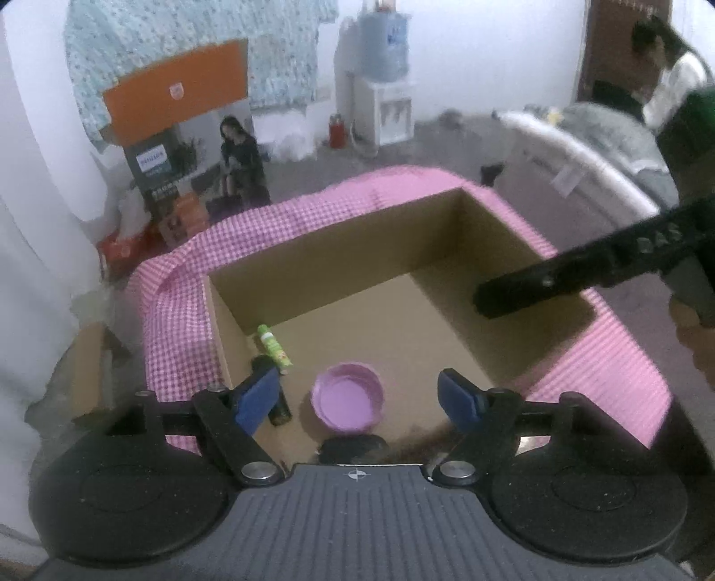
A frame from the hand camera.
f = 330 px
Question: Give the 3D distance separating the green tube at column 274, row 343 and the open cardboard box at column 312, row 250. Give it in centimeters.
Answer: ~11.1 cm

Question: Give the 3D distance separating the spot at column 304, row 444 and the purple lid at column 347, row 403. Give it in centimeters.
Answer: ~5.9 cm

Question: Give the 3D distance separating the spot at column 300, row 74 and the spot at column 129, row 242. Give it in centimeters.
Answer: ~115.7 cm

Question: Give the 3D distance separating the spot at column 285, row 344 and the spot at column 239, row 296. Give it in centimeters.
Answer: ~7.7 cm

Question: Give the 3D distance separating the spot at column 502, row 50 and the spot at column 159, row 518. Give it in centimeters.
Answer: ~254.0 cm

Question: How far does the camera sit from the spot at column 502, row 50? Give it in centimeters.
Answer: ~165.7 cm

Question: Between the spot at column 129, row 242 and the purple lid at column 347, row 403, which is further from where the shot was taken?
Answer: The spot at column 129, row 242

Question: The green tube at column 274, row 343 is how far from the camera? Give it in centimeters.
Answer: ~36.2 cm

